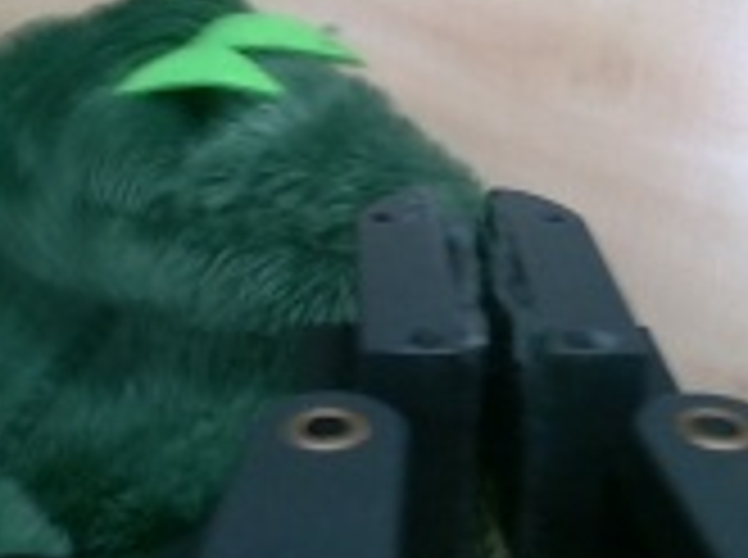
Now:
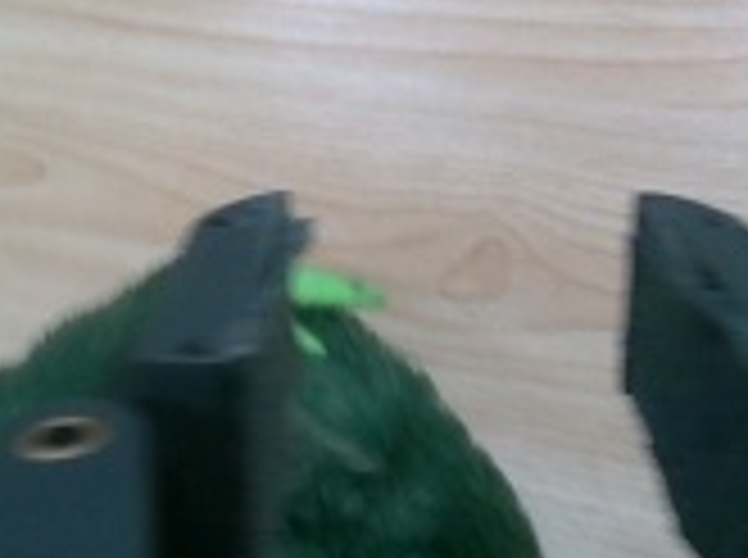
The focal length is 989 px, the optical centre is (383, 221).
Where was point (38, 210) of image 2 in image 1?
out of view
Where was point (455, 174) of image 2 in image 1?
[585, 5]
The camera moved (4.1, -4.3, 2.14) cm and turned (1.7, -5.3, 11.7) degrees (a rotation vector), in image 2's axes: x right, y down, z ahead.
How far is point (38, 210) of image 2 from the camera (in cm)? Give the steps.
Match in image 1: out of view, so can't triangulate
Depth ≈ 21.7 cm
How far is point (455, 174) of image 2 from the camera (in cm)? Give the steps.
Match in image 1: (585, 5)
Lens distortion: small
Corrected for the turn = (585, 5) rotated by (-1.7, 5.3, -11.7) degrees = (634, -15)
Parallax in y = -15 − 174 = -189 px
Pixels from centre = -15 − 221 = -236 px
Depth = (focal length × move down − pixels from centre × move ahead) ÷ parallax = (989 × (-4.3) − (-236) × 2.14) ÷ (-189) = (-4252.7 − (-505.04)) ÷ (-189) = -3747.66 ÷ (-189) = 19.8 cm
